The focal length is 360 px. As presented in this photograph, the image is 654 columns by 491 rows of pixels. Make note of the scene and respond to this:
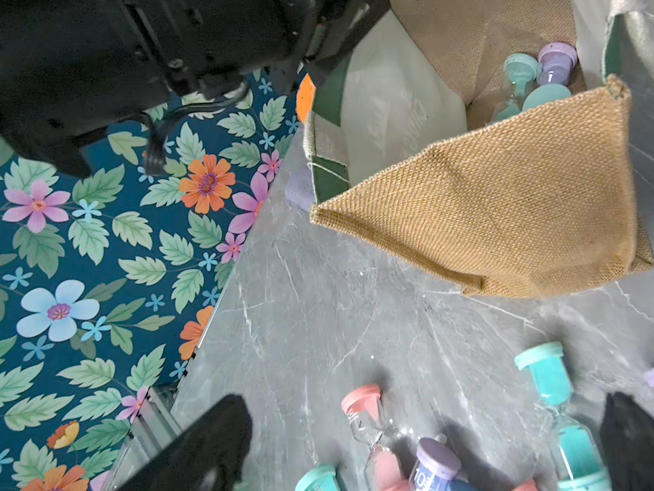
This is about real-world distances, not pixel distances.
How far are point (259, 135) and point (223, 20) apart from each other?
647 millimetres

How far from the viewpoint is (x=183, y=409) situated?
27.21 inches

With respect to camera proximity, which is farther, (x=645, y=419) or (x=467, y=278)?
(x=467, y=278)

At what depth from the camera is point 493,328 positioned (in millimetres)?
354

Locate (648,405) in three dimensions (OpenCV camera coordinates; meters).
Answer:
(0.256, 0.122, 0.248)

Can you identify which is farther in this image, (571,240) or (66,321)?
(66,321)

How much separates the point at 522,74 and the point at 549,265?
9.44 inches

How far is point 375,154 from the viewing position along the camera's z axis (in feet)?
0.999

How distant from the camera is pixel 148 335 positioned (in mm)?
755

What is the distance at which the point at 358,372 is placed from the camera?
18.15 inches

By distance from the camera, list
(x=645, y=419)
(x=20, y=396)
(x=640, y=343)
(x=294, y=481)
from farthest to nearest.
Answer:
1. (x=20, y=396)
2. (x=294, y=481)
3. (x=640, y=343)
4. (x=645, y=419)

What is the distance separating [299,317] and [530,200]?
1.369ft

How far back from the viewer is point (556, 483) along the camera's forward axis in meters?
0.284

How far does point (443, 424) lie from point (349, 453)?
0.404 feet

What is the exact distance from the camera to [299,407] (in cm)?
51.3

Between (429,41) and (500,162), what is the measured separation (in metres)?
0.230

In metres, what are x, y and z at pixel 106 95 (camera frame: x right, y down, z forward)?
(-0.073, -0.049, 0.142)

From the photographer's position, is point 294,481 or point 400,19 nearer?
point 400,19

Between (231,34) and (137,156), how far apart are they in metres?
0.585

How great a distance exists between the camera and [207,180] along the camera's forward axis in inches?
29.12

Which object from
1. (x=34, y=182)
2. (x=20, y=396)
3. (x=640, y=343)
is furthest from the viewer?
(x=20, y=396)

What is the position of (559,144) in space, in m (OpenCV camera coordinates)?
(0.117, -0.047, 0.157)

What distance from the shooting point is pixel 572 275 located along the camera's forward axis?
0.273 meters
